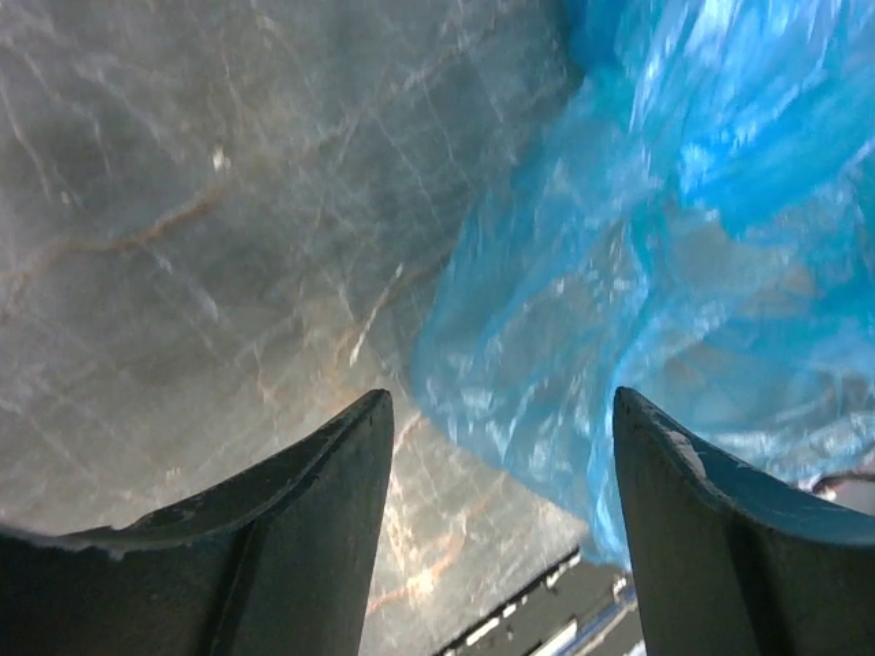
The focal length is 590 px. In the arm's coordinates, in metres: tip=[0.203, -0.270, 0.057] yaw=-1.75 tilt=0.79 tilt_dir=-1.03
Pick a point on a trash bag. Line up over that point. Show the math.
Trash bag: at (637, 297)
Going straight down, the gripper lands at: (408, 342)
Offset right in the picture ≈ 0.054 m
Offset up in the picture ≈ 0.016 m
Picture right, in the arm's axes = (cos(yaw), sin(yaw)) = (cos(-1.75), sin(-1.75)) = (-0.178, -0.984)
Picture up, in the arm's axes = (-sin(yaw), cos(yaw)) = (0.984, -0.178)
Move = offset right × picture right + offset up × picture up = 0.054 × (-0.178, -0.984) + 0.016 × (0.984, -0.178) = (0.006, -0.056) m
Target = tip + move = (0.203, -0.270) + (0.006, -0.056) = (0.209, -0.326) m
Length of the move = √(0.006² + (-0.056)²) = 0.056 m
Lined up before the move (within 0.02 m)? 0.056 ≥ 0.02, so no
